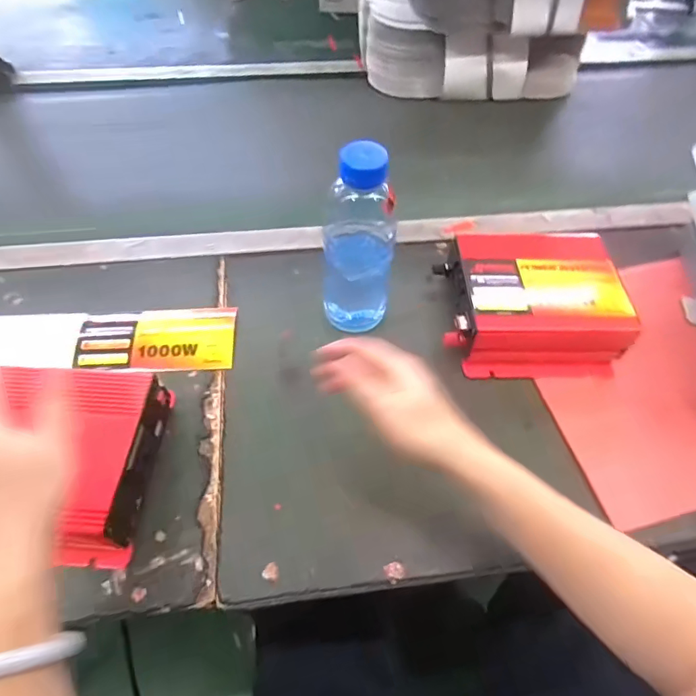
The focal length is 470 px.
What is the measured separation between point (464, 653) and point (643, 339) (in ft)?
2.130

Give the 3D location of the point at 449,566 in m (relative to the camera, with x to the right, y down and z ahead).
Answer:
(0.091, 0.196, 0.420)

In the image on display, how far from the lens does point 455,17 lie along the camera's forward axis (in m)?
0.668

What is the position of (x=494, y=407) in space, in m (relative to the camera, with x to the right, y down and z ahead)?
(0.167, 0.068, 0.534)

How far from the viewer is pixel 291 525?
424 mm

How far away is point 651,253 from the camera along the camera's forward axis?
609 millimetres

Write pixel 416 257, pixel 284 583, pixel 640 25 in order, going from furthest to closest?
pixel 640 25 > pixel 416 257 > pixel 284 583

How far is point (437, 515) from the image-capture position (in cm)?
43.3

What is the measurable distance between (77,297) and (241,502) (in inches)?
14.30

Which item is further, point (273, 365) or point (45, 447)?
point (273, 365)

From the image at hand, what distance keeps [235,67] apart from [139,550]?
80.4 cm

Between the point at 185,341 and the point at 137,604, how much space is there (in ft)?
0.842

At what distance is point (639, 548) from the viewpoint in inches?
12.86

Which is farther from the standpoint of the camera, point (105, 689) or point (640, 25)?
point (640, 25)

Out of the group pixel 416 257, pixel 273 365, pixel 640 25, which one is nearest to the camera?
pixel 273 365

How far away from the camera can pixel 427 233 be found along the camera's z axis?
0.624 metres

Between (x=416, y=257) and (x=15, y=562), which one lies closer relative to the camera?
(x=15, y=562)

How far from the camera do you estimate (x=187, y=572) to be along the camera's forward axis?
40.0 centimetres

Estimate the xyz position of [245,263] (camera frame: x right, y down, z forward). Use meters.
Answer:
(-0.130, -0.107, 0.591)

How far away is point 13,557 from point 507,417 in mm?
456

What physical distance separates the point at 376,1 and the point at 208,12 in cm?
38.6

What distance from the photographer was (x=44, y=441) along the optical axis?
30.3 centimetres

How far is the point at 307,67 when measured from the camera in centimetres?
84.8
